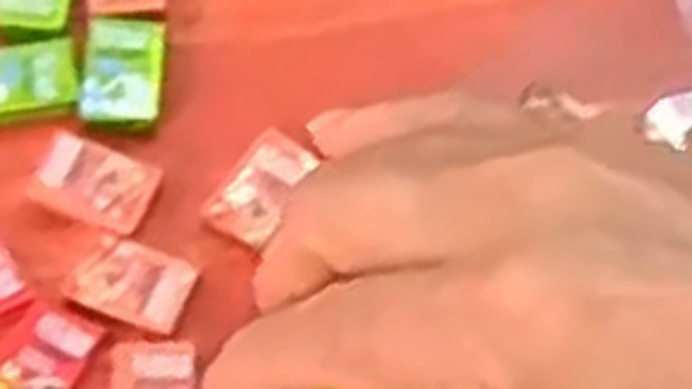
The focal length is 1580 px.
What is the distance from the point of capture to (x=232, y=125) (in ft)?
1.158

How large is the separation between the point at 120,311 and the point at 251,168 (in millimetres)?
43

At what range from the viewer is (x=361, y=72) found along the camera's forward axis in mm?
363

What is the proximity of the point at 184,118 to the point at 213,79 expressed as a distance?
12mm

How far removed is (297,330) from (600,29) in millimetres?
121

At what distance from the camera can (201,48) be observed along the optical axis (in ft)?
1.183

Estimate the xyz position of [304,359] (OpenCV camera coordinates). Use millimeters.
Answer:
(-8, 30, 288)

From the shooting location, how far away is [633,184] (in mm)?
273

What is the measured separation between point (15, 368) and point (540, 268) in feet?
0.386

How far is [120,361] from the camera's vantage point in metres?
0.322

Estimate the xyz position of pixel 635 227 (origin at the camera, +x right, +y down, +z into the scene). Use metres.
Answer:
(0.049, 0.006, 0.268)

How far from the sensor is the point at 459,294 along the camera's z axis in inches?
10.65

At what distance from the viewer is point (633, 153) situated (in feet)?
0.925

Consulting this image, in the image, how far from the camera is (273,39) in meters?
0.363

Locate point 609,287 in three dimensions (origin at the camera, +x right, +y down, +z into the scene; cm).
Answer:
(4.3, 1.5, 26.0)

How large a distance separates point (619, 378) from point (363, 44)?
0.424ft

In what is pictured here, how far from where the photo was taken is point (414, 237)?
28.6 centimetres
